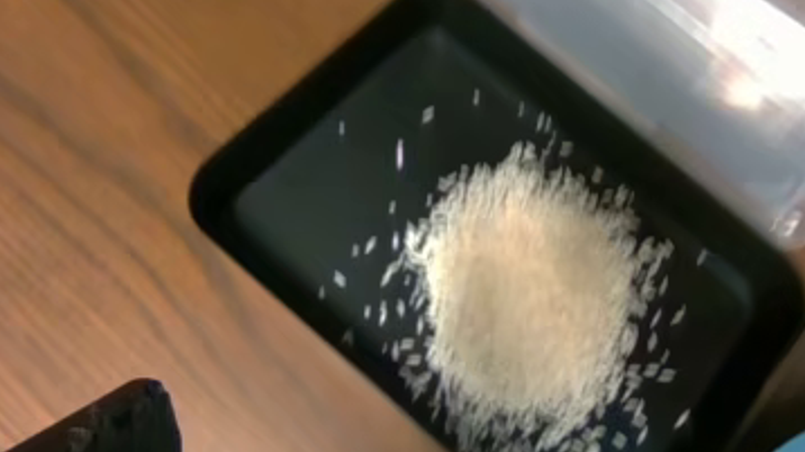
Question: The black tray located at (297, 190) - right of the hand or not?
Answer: no

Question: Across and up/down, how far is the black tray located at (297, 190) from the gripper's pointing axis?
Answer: You'd move 102mm left and 108mm down.

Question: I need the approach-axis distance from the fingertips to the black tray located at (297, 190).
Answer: 258mm more.

